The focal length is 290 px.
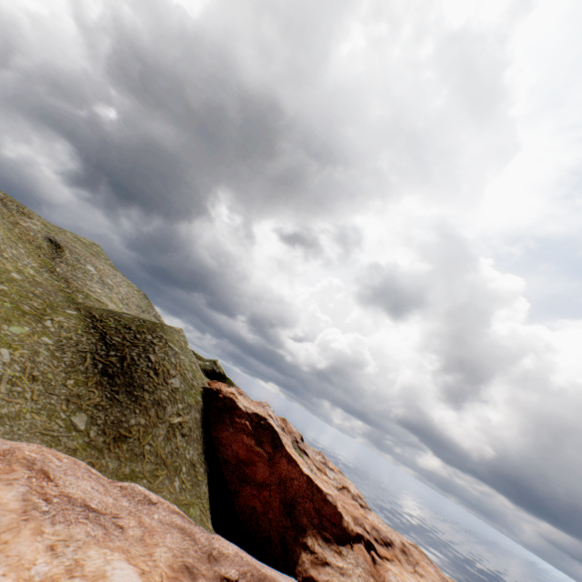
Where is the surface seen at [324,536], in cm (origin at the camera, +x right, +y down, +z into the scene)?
(370, 2734, 3247)

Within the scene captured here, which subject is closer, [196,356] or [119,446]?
[119,446]

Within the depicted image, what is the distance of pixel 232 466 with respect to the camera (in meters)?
32.8

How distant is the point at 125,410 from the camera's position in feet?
85.3

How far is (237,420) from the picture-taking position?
35.9m

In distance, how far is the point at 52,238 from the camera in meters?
55.5

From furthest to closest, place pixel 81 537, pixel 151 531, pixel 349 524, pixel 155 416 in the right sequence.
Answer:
pixel 349 524 → pixel 155 416 → pixel 151 531 → pixel 81 537

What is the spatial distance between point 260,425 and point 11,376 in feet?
80.2

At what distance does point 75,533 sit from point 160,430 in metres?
13.3

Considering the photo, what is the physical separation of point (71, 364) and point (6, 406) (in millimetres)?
7192

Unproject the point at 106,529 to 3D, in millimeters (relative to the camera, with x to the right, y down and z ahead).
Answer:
(-9898, 12830, 15641)

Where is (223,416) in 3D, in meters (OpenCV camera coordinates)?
(-8.40, 15.50, 36.06)

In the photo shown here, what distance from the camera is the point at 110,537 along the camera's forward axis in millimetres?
15359

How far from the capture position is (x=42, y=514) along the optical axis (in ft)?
46.6

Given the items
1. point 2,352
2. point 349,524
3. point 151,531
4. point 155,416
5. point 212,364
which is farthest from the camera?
point 212,364

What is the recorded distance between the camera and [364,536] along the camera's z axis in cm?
3562

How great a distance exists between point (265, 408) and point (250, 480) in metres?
15.3

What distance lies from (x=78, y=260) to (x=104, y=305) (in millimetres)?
19137

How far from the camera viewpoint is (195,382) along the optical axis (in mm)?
37000

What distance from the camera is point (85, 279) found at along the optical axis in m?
50.8

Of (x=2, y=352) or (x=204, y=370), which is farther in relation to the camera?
(x=204, y=370)

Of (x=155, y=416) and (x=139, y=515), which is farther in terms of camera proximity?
(x=155, y=416)

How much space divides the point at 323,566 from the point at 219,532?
11.3m
